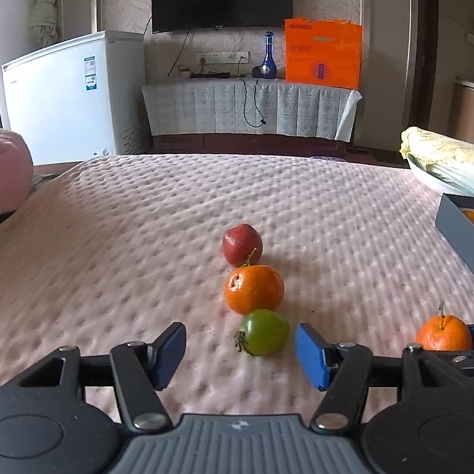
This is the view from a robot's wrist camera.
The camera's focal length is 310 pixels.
### Does the green fruit at <263, 331> have a width larger than 5 centimetres?
[A] No
[B] Yes
[A] No

### Which direction on screen, down or up, brings the red fruit at <241, 243> to the green fruit at <263, 331>?
[A] down
[B] up
[A] down

